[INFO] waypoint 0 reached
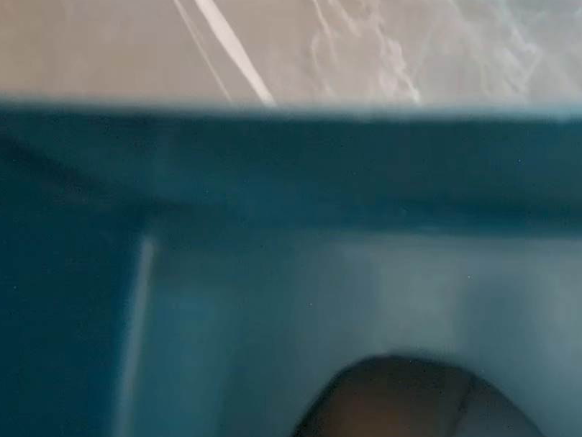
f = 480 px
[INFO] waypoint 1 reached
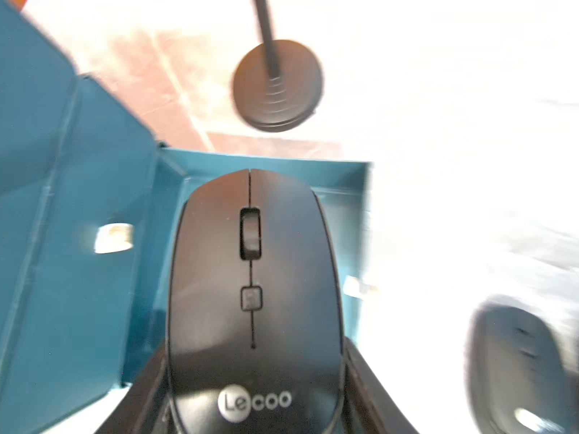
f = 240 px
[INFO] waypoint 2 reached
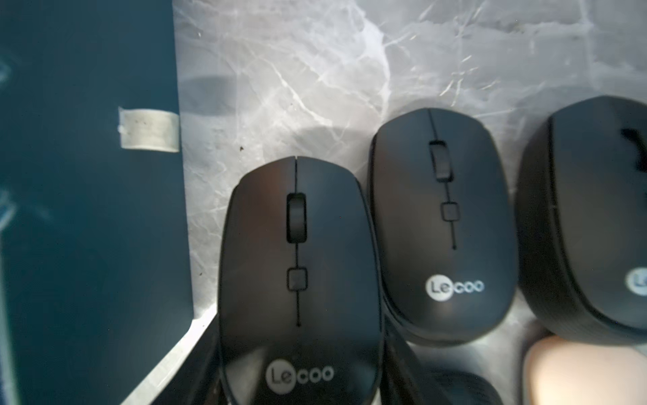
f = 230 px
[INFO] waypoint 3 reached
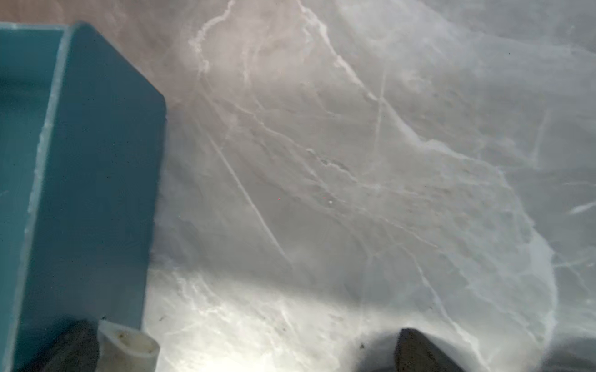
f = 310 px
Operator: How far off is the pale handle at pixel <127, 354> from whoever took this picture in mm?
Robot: Roughly 95 millimetres
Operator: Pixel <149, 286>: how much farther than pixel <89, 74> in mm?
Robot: Roughly 52 millimetres
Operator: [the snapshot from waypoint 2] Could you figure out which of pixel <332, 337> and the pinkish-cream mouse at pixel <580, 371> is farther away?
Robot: The pinkish-cream mouse at pixel <580, 371>
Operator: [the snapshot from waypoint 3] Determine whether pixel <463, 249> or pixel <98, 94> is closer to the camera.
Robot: Pixel <98, 94>
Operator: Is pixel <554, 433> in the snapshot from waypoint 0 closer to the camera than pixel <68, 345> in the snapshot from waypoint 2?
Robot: No
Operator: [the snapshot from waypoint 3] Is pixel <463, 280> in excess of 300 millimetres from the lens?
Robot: No
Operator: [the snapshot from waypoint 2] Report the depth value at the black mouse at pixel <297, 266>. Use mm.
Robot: Roughly 74 millimetres
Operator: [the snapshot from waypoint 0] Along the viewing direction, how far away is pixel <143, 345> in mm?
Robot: Roughly 135 millimetres
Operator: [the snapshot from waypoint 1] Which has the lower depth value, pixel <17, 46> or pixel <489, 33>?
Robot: Pixel <17, 46>
